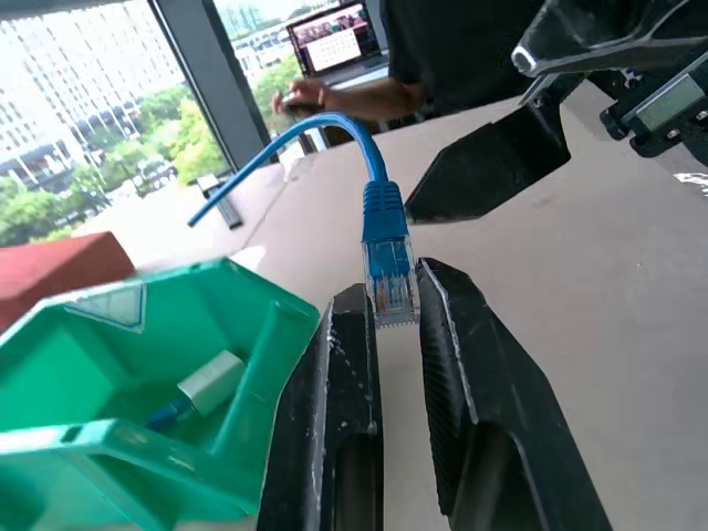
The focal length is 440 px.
Operator: Let me know the depth of point (344, 50). In m, please. Tell me briefly.
Robot: 1.285m or so.
Operator: Quick one: point (4, 378) nearer the lens than point (654, 306)? (Y/N)
Robot: N
Operator: How far is point (172, 406) from where the picture was taken (m)? Tell me briefly.
Robot: About 0.255m.
Operator: Work out how far point (172, 406) is from point (654, 306). In m, please. Tell me briefly.
Robot: Looks like 0.266m.
Operator: Where along the depth axis is point (419, 66), counting from the camera (m)? Tell me briefly.
Robot: Around 0.809m.
Operator: Nearer to camera: point (639, 316), or point (397, 248)? Tell me briefly.
Robot: Going with point (397, 248).
